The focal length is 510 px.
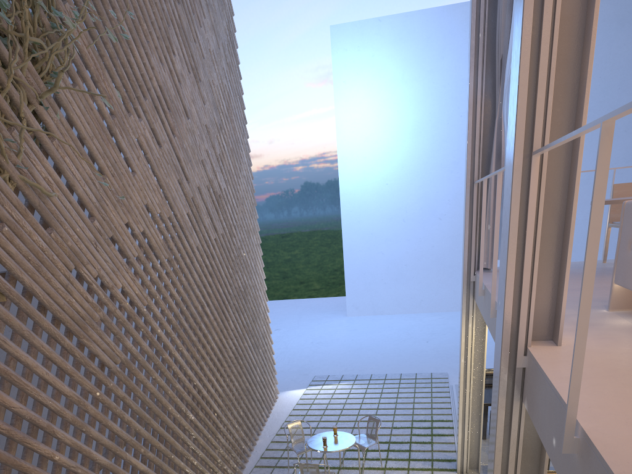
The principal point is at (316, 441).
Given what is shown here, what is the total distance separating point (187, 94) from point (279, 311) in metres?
7.69

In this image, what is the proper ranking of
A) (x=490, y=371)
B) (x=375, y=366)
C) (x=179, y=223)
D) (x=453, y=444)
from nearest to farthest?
(x=179, y=223) < (x=453, y=444) < (x=490, y=371) < (x=375, y=366)

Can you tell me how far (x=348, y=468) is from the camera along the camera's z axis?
153 inches

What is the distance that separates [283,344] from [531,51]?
6869mm

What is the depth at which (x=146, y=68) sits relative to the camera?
99.3 inches

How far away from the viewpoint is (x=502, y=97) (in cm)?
260

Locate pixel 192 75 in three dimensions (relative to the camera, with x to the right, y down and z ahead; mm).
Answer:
(-773, -2283, 3172)

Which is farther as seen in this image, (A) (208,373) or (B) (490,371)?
(B) (490,371)

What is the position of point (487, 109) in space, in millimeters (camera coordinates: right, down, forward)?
(945, -1830, 2802)

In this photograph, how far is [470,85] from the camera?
2713 millimetres

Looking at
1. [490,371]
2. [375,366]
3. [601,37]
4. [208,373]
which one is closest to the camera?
[208,373]

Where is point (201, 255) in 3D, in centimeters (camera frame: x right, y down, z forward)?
(-73, -119, 325)

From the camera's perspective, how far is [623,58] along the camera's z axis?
7.27 metres

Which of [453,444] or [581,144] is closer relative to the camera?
[581,144]

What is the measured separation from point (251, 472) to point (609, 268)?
8.80ft

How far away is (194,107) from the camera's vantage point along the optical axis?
3.17m

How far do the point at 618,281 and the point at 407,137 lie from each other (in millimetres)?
7873

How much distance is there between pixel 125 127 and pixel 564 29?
1.82 meters

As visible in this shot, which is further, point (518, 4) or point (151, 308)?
point (151, 308)

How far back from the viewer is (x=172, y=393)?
2.65 m

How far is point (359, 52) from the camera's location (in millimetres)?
7852

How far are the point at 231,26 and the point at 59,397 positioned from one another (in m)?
4.09

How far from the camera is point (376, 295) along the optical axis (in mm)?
9310
